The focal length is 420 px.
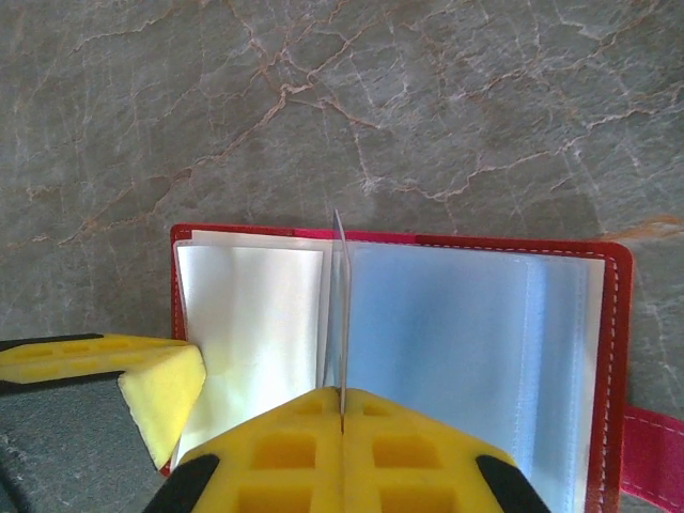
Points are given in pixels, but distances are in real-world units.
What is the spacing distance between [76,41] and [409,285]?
0.23 metres

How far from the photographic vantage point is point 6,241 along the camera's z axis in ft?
0.79

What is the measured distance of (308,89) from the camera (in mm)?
157

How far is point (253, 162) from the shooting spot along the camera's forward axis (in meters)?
0.17

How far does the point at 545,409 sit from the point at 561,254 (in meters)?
0.04

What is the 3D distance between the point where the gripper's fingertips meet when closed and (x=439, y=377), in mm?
38

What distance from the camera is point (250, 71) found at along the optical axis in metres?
0.17

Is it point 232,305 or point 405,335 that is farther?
point 232,305

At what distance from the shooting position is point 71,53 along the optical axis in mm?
226

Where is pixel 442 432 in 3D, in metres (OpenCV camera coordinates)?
(0.017, 0.031, 0.071)

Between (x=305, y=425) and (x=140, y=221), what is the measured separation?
15.4 centimetres

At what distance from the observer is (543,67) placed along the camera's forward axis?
4.81 inches

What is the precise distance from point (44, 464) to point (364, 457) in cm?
10.2

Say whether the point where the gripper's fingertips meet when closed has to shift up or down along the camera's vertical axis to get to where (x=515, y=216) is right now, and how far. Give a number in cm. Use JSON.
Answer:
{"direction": "up", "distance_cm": 4.6}

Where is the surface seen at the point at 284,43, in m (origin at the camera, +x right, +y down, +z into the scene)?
(-0.024, -0.083, 0.164)

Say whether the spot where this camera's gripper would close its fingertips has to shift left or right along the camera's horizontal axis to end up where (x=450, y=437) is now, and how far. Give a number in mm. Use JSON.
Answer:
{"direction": "right", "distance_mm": 17}

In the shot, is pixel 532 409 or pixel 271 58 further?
pixel 271 58

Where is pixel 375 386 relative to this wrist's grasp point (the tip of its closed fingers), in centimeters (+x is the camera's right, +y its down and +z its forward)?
(0.9, 0.7, 3.8)

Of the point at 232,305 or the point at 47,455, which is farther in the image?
the point at 232,305

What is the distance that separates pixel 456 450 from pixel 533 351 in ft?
0.18

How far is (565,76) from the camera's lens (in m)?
0.12

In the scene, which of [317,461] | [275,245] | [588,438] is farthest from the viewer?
[275,245]

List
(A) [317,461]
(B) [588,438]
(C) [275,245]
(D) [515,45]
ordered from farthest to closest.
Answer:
(C) [275,245], (D) [515,45], (B) [588,438], (A) [317,461]

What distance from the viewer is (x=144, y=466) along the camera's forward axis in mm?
130

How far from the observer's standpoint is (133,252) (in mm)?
193

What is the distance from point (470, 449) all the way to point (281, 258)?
97 mm

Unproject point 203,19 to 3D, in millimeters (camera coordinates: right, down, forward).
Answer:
(-63, -104, 184)
